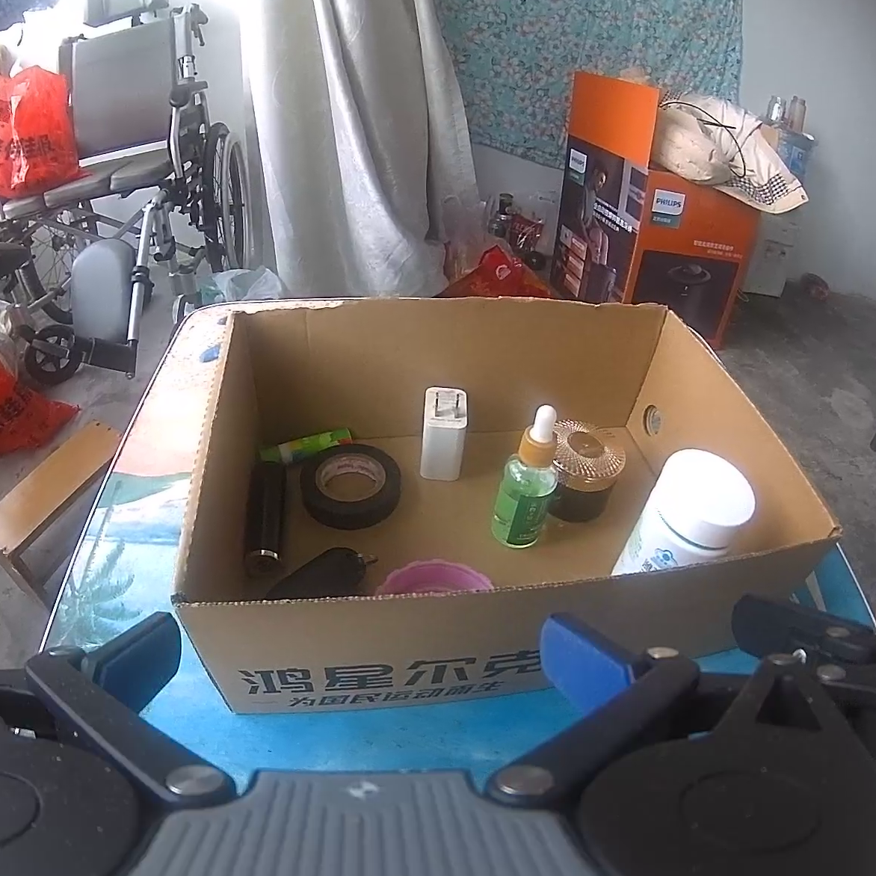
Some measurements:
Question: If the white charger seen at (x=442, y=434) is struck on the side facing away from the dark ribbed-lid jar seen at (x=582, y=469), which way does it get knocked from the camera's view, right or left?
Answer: right

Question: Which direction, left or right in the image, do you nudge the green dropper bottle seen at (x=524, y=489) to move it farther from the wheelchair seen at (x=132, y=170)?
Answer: right

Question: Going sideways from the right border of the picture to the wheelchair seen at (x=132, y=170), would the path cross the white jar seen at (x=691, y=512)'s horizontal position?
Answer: yes

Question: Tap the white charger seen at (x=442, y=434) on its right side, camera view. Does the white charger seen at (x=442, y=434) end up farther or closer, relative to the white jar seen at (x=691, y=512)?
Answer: farther

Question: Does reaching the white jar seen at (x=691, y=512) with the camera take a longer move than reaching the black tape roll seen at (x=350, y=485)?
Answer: no

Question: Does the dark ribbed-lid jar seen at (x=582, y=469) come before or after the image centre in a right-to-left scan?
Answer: before

